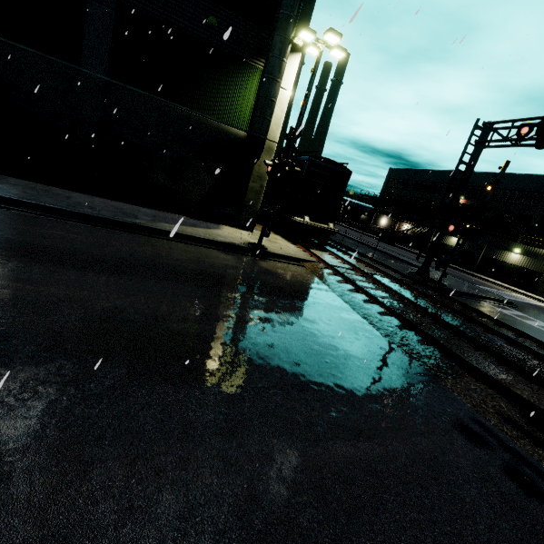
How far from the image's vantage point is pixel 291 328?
22.0ft

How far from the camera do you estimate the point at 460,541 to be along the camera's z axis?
2.99m

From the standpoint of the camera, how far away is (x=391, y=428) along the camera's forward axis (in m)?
4.37

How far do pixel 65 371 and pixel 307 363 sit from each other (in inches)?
147

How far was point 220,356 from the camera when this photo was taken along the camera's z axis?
485 centimetres

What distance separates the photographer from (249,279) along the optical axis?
9.23 metres

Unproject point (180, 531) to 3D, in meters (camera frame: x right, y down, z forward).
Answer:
(-0.75, 2.14, 2.38)

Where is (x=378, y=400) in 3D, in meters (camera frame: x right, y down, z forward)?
(1.81, 2.20, 4.94)

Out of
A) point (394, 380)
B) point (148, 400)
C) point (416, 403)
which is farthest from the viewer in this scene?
point (394, 380)

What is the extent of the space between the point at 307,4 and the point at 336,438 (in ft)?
58.5

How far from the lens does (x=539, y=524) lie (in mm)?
3475

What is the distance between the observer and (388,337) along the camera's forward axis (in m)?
7.88

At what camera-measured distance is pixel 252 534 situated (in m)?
2.51

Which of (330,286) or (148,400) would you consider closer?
(148,400)

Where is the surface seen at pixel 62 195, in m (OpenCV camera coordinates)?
(-8.43, -3.06, 11.69)

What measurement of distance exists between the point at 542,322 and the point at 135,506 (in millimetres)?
22969

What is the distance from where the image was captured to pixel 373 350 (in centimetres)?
684

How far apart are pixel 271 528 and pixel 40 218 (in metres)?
10.4

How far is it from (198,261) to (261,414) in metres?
6.48

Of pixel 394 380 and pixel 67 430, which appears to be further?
pixel 394 380

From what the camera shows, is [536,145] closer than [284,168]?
No

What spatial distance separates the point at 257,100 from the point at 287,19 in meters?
3.34

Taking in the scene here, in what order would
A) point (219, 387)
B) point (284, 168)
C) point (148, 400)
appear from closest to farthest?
point (148, 400)
point (219, 387)
point (284, 168)
